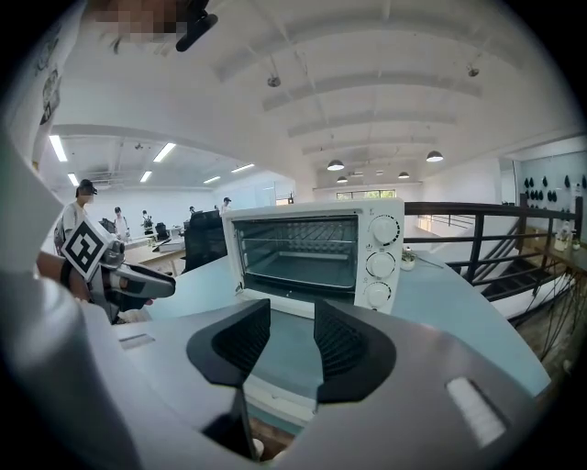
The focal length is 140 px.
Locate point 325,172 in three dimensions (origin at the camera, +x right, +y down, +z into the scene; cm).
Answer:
(141.9, -264.6, 570.1)

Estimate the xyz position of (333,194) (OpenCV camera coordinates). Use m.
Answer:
(1.780, -1.677, 5.811)

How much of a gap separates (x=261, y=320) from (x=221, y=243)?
1.274 metres

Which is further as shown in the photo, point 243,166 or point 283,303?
point 243,166

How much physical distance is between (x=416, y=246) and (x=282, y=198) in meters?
4.862

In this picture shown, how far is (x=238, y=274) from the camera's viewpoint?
15.20 inches

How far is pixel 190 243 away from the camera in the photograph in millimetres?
1135

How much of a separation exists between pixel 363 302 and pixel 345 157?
5984mm

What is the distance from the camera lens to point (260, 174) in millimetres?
5022

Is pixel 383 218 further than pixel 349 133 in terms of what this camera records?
No

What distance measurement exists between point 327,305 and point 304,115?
14.172 ft

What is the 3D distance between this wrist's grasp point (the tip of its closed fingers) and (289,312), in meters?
0.260

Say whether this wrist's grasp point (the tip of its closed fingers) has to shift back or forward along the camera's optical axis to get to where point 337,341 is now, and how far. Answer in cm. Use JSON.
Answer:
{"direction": "back", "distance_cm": 3.5}

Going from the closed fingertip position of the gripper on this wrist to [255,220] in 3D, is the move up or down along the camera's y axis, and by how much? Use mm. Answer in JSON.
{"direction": "up", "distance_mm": 81}

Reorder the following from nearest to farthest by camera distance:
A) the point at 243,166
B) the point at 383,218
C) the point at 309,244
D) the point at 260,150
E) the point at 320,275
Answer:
the point at 383,218, the point at 320,275, the point at 309,244, the point at 260,150, the point at 243,166

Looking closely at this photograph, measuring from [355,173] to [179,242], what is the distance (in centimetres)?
615.0

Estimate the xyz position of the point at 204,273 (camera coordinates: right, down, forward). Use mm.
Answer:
(-434, 200, 594)

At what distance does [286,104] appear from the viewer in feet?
8.463

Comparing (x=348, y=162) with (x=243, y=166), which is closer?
(x=243, y=166)

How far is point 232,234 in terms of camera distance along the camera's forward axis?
36.5 cm

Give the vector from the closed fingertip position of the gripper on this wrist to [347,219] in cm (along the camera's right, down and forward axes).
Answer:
(11.4, -7.8, 15.5)

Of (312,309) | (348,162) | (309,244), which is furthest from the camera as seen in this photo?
(348,162)

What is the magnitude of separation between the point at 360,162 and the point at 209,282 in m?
6.241

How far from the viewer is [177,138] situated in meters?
1.300

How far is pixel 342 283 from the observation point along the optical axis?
0.305 meters

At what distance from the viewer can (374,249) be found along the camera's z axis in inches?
8.62

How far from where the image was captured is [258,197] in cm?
519.4
